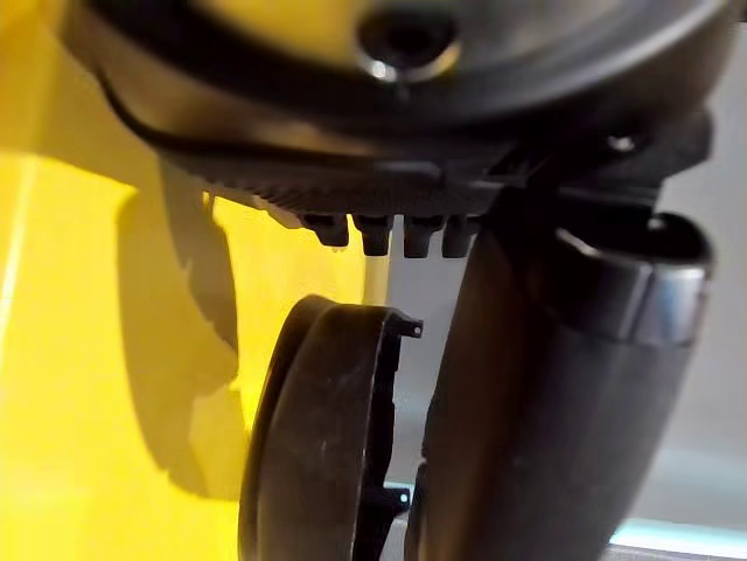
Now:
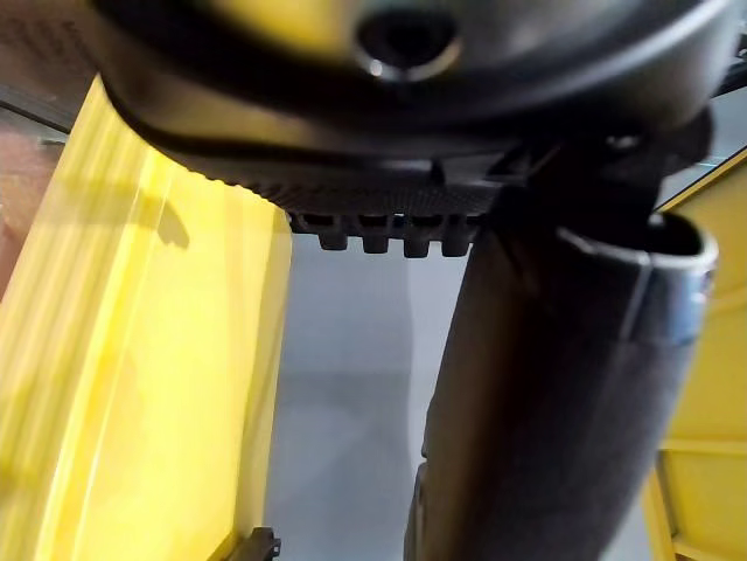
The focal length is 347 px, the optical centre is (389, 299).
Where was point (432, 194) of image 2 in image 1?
on the gripper
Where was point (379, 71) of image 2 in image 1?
moved
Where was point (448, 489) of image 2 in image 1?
on the gripper
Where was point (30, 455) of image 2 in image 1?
out of view
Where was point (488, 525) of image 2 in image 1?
on the gripper
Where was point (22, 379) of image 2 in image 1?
out of view
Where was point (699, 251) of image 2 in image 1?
on the gripper
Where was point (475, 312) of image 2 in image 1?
on the gripper
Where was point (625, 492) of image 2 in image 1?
on the gripper
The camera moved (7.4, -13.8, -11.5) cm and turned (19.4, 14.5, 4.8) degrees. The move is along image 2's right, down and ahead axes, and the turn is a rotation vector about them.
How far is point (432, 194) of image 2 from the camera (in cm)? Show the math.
Same point in image 1: it moves with the camera, so can't triangulate
Depth ≈ 6.3 cm
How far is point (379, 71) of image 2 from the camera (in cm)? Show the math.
Same point in image 1: it moved, so can't triangulate
Depth ≈ 4.5 cm
